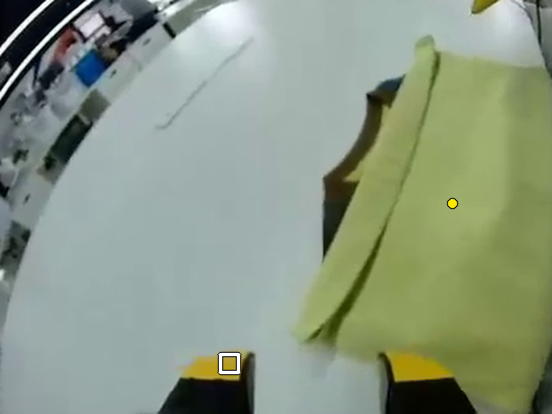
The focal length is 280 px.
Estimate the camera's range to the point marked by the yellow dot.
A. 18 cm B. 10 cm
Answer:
A. 18 cm
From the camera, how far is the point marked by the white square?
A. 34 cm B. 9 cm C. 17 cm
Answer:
B. 9 cm
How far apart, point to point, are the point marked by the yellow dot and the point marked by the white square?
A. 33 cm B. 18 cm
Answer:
B. 18 cm
